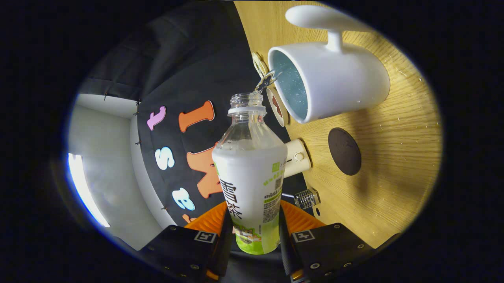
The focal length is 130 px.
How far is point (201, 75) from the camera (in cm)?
74.1
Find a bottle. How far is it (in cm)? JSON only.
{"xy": [249, 153], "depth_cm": 7.9}
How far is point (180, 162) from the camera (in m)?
0.793
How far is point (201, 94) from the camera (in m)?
0.745
